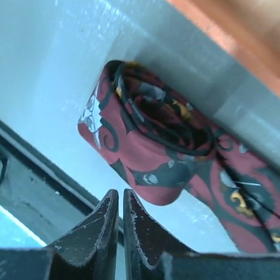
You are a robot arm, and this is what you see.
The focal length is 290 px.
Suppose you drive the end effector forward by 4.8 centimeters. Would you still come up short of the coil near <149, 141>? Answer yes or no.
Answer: No.
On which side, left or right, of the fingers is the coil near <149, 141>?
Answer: Looks like right.
